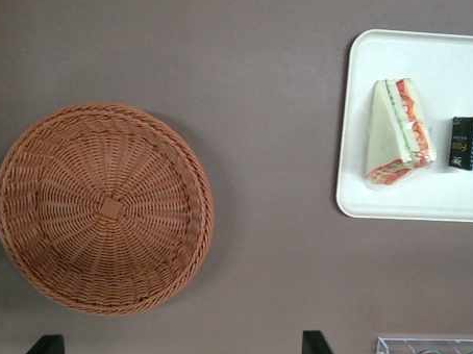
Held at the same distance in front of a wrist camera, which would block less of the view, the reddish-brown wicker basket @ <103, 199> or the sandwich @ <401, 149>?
the sandwich
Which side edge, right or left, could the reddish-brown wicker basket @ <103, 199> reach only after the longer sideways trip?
right
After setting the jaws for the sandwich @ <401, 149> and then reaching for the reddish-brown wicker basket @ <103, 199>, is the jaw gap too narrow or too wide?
too narrow
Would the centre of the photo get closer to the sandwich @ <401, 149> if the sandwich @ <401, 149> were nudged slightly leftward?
yes
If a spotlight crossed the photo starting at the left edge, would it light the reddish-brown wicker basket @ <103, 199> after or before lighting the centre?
before
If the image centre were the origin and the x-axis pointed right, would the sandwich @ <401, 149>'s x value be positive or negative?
positive
